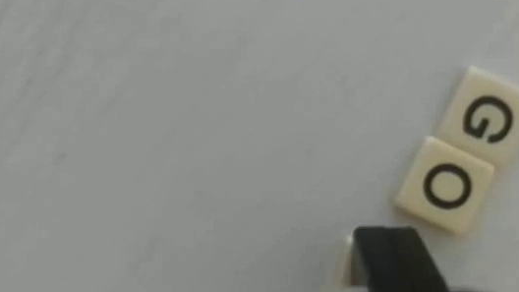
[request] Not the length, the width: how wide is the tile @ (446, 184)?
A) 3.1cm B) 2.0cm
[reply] B)
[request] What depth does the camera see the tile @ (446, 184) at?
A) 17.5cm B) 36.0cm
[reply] A)
